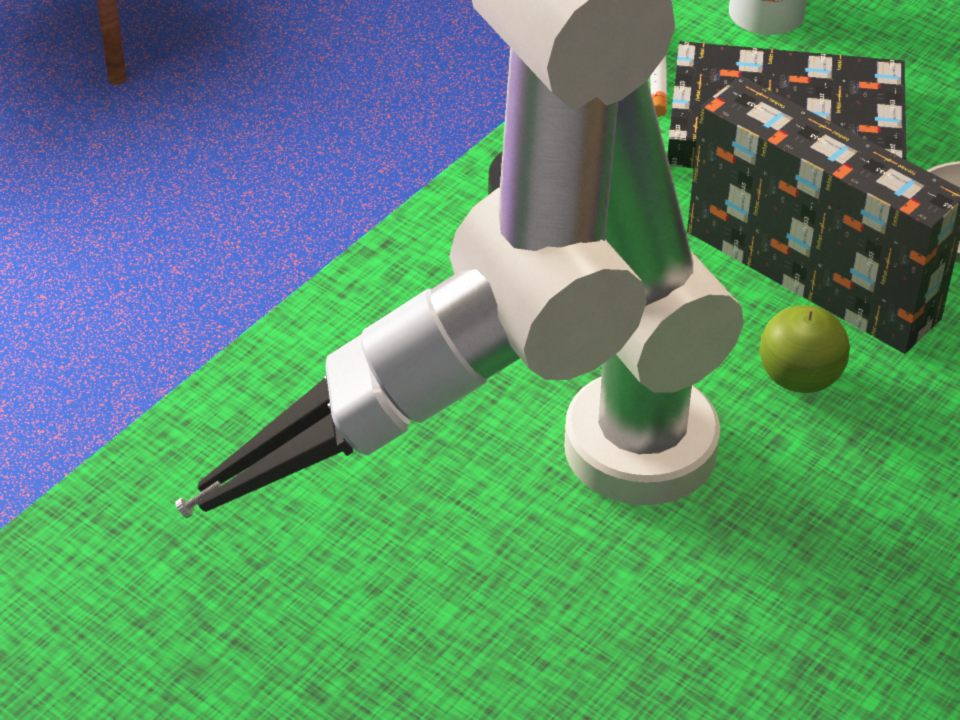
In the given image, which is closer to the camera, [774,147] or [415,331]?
[415,331]

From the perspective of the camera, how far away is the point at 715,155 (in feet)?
5.983

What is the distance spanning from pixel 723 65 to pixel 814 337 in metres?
0.402

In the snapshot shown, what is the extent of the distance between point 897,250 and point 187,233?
1.423 m

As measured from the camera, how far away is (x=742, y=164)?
1807 mm

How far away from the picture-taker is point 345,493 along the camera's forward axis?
168.3 cm

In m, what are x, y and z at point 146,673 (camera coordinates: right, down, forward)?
(-0.244, 0.229, 1.558)

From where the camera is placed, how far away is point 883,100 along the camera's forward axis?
1.988 meters

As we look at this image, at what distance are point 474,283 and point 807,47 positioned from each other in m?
0.808

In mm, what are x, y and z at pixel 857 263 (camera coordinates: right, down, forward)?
(315, -80, 1777)

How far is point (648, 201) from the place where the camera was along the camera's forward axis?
1.465m

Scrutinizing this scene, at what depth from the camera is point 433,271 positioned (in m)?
1.866

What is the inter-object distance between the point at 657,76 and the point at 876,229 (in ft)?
1.232

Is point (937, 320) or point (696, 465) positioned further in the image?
point (937, 320)

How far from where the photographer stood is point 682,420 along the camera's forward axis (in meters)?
1.662

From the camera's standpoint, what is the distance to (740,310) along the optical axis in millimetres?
1574

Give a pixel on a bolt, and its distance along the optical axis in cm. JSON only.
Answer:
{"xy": [187, 506], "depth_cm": 148.5}

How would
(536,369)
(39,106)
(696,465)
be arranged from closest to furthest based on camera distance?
(536,369) → (696,465) → (39,106)
